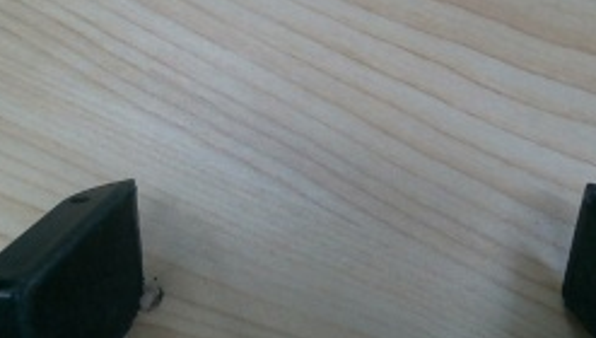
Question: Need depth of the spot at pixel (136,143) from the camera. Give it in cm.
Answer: Maybe 11.9 centimeters.

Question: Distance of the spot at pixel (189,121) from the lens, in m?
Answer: Estimated at 0.122 meters.

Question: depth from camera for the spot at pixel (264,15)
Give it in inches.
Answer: 5.4 inches from the camera.

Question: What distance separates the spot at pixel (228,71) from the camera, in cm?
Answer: Looks like 12.8 centimeters.

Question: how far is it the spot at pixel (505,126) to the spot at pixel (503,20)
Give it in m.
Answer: Close to 0.032 meters.

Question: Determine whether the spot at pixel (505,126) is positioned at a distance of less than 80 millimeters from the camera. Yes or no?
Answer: No.

